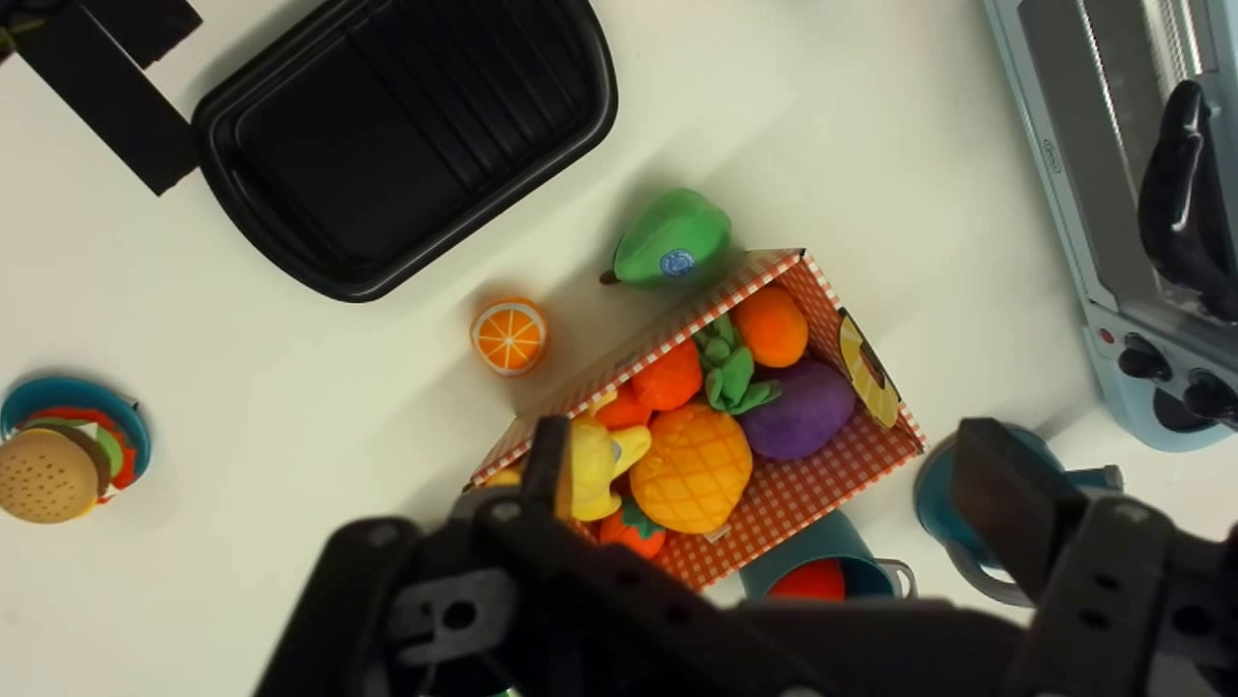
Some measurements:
Q1. I want to know how far the pineapple plush toy is from the camera.
A1. Roughly 49.0cm.

Q2. Can you tell how far the red-checked open box is from the camera?
A2. Roughly 51.3cm from the viewpoint.

Q3. The pineapple plush toy: how wide?
A3. Probably around 7.4cm.

